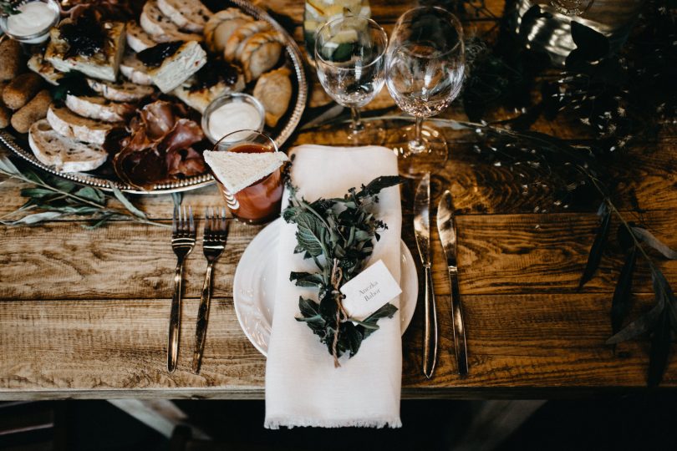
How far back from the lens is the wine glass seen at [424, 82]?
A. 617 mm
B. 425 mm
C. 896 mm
A

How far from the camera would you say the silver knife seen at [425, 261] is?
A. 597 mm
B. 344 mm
A

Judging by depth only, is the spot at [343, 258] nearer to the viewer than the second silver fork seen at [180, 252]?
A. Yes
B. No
A

